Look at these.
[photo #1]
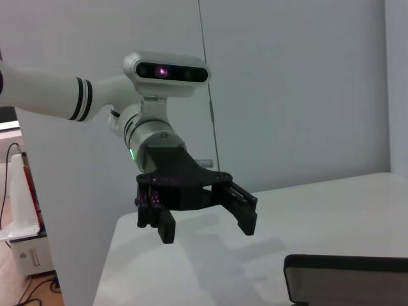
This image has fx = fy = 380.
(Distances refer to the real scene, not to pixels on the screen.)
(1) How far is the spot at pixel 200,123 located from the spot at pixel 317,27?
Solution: 30.6 cm
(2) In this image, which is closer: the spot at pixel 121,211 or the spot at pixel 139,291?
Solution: The spot at pixel 139,291
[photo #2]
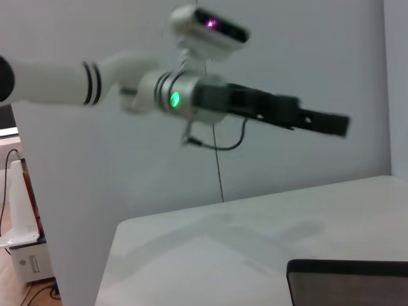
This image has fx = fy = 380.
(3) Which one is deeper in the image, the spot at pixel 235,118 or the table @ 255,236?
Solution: The spot at pixel 235,118
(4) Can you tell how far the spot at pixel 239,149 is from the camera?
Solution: 82.9 cm
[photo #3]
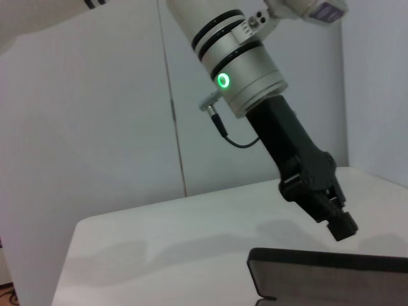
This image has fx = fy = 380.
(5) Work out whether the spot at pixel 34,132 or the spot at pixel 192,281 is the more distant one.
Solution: The spot at pixel 34,132
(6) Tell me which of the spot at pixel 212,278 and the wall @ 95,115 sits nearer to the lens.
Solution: The spot at pixel 212,278
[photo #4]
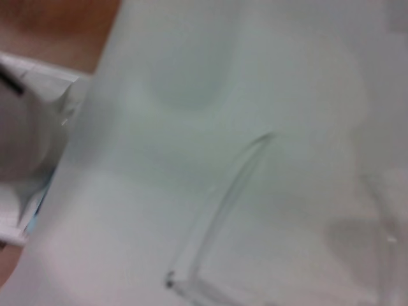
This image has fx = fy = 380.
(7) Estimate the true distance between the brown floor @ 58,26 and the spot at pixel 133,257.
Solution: 77.3 cm
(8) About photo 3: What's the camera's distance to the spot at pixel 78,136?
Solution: 76.9 cm
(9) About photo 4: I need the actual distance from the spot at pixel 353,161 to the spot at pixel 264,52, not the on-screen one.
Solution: 12.3 cm
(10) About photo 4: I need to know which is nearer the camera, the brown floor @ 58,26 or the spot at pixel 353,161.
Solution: The spot at pixel 353,161
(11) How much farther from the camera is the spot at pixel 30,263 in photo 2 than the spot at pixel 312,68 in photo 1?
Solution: 114.4 cm
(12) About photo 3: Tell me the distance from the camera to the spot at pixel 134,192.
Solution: 82.1 cm
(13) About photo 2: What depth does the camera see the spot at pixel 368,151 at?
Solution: 86.3 cm
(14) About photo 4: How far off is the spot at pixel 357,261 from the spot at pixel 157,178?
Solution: 17.4 cm
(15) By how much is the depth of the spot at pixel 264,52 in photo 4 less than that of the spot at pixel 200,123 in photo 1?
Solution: 46.4 cm
